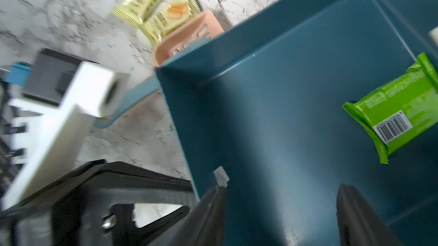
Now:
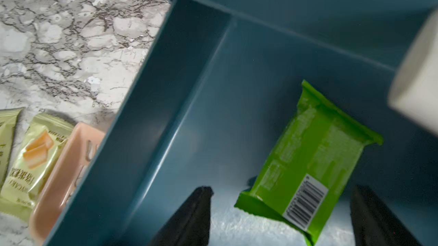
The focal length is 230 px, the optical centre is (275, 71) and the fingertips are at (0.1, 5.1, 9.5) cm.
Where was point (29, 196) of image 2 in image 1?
[160, 33]
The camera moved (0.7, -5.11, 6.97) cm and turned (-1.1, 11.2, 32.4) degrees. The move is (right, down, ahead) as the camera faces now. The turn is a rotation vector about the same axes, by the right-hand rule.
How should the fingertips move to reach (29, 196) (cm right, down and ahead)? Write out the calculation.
Match in image 1: (160, 33)
Lens distortion: small, but non-square pixels can throw off triangulation
Depth by eye ≈ 20.8 cm
Right of the camera ≈ -22.3 cm
Down from the camera ≈ 10.6 cm
Offset = (right, down, depth) - fingertips = (-22.3, 10.6, 20.8) - (0.1, 5.1, 9.5) = (-22.4, 5.5, 11.3) cm
Between the fingers? no
